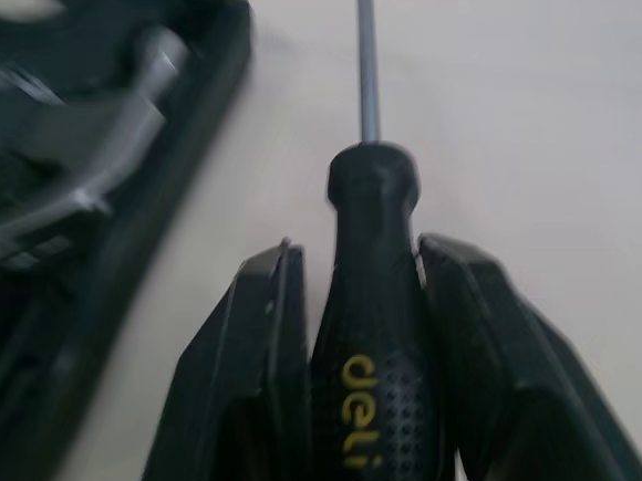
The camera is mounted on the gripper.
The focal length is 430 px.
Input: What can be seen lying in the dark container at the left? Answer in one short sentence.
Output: A blurry grey tool is lying in the dark container.
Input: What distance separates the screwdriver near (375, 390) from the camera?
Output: 6.4 cm
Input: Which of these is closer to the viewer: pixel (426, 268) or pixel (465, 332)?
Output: pixel (465, 332)
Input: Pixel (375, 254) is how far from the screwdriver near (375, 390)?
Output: 2.6 cm
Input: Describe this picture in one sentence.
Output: A black gripper holds a black-handled screwdriver above a pale surface, with a dark case of tools blurred at the left.
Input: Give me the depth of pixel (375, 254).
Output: 8.1 cm
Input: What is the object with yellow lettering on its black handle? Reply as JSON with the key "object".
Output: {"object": "screwdriver"}
